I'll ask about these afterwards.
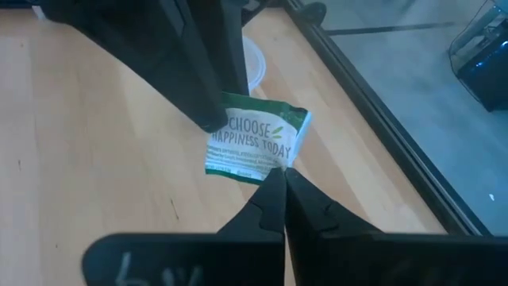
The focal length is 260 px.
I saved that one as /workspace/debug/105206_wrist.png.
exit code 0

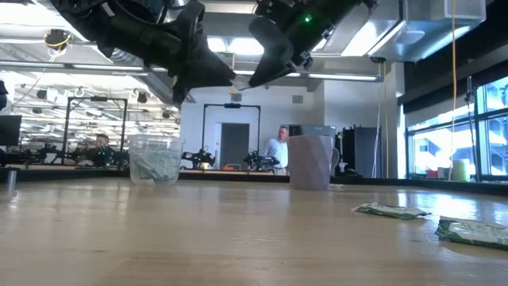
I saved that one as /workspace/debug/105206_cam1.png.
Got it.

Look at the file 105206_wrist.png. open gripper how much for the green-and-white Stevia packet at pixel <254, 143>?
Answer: 1.5 in.
